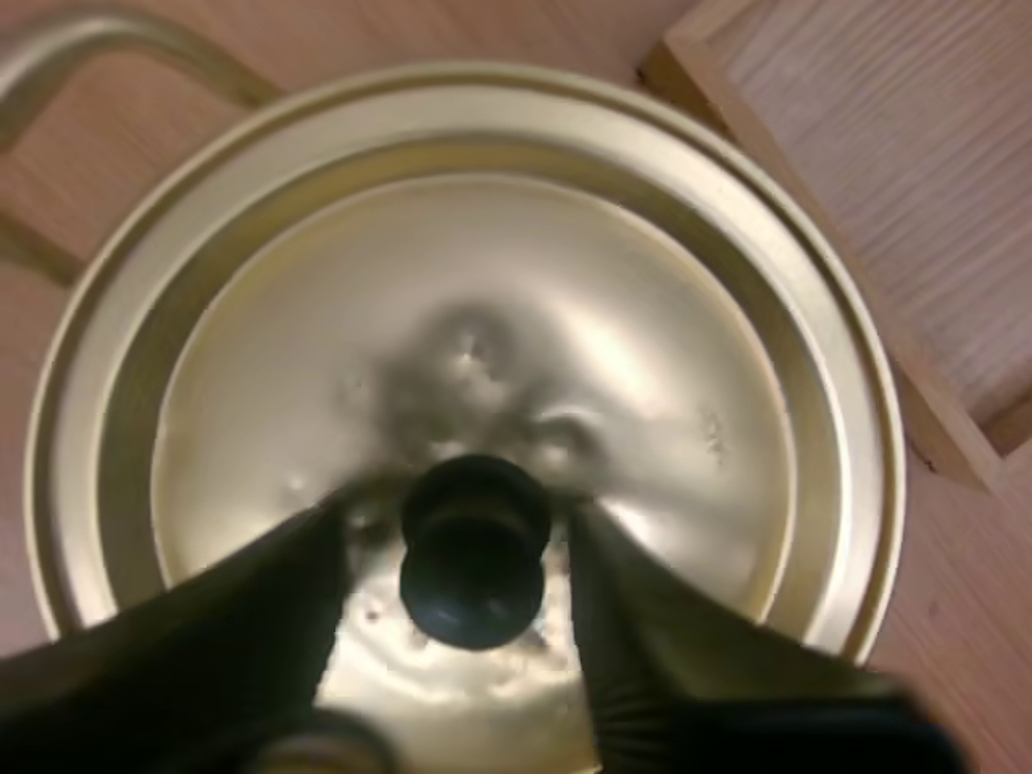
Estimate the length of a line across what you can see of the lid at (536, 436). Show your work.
Real size ≈ 16.6 cm
Endpoints: (94, 265), (891, 574)
Size in the image = √((891 − 94)² + (574 − 265)²) = 855 px
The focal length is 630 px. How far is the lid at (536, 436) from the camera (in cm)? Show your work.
Depth = focal length × real size ÷ size in the image = 630 × 16.6 ÷ 855 = 12.2 cm
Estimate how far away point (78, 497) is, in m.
0.117
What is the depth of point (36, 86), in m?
0.092
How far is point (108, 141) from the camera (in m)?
0.175
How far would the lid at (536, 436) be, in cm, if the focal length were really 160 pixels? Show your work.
Depth = focal length × real size ÷ size in the image = 160 × 16.6 ÷ 855 = 3.1 cm
